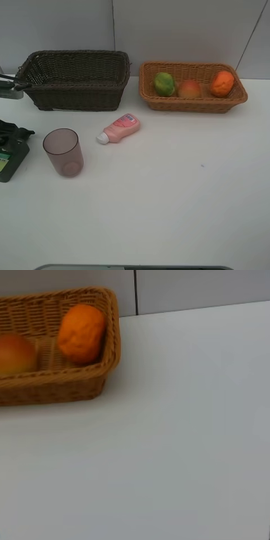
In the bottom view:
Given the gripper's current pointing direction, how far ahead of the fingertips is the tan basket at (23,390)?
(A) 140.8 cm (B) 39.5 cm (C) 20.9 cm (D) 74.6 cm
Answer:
B
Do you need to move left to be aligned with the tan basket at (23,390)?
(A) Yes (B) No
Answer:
A
